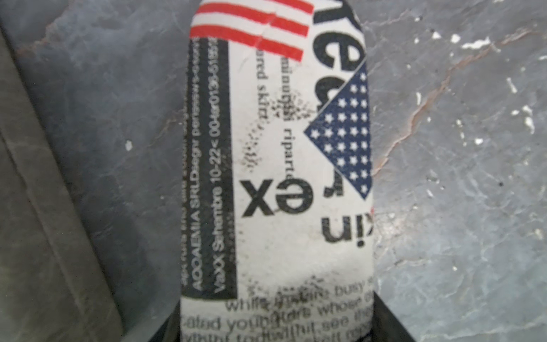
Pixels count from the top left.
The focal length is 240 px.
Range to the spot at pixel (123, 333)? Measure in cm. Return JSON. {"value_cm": 10.7}
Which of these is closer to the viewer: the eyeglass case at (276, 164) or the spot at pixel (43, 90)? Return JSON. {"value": "eyeglass case at (276, 164)"}
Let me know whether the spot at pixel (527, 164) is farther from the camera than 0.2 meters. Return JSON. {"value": false}
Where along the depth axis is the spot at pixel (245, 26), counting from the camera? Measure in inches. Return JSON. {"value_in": 2.8}
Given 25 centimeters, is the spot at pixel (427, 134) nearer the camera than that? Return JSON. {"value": true}
